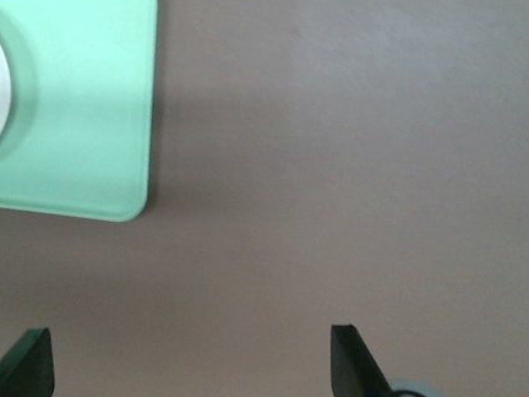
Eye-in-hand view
In the left-right direction, the tray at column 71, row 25 is displaced from the claw by fifteen centimetres left.
Looking down the gripper's axis, the fingertips are behind the tray by thirty-six centimetres.
Per the wrist feed, pointing the jaws at the tray needs a move up.
